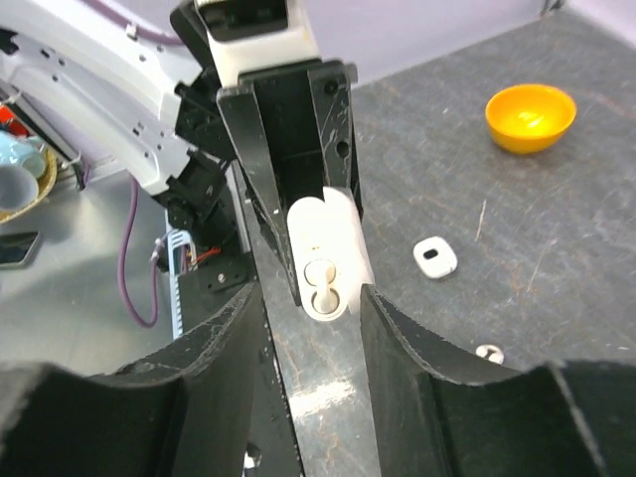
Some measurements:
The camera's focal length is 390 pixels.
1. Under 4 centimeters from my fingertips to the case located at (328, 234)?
No
